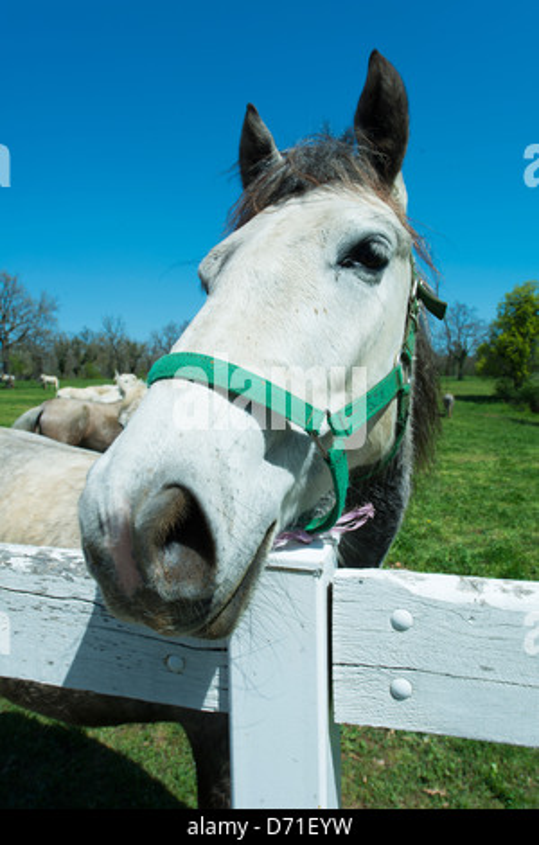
- Say the depth of the fence post. Answer in mm. Leave out the unit.
= 596
- the fence post how wide
Answer in mm. Leave out the unit.
= 95
